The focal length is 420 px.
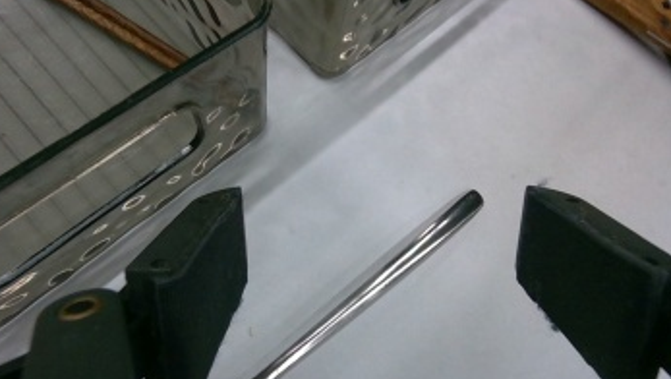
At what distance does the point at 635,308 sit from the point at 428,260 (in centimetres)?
12.0

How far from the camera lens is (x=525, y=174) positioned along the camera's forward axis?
20.8 centimetres

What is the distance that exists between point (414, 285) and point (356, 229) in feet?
0.115

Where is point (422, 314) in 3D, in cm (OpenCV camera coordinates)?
(3.7, 5.3, 17.9)

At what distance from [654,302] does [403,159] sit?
14.1 cm

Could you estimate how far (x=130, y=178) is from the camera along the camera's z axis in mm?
180

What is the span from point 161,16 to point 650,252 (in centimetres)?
21.4

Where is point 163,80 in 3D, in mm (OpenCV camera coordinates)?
(-46, -30, 115)

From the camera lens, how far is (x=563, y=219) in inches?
3.22

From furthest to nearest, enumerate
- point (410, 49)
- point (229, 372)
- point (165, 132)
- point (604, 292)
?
point (410, 49)
point (165, 132)
point (229, 372)
point (604, 292)

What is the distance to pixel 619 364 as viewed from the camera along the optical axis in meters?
0.071

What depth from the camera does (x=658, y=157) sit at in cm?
22.2

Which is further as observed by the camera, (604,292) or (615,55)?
(615,55)

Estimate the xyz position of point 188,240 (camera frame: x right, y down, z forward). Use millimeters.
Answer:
(-27, 9, 77)

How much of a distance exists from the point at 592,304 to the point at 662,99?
8.93 inches

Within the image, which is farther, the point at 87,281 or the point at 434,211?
the point at 434,211

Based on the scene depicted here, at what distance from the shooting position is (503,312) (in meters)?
0.184

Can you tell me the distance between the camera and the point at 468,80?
0.221 m

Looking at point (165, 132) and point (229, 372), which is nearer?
point (229, 372)

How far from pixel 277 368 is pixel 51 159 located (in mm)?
109

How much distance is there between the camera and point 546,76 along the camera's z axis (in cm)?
23.0

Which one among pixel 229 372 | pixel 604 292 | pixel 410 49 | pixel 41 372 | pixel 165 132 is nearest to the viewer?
pixel 41 372

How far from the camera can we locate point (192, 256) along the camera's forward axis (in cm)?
7.2
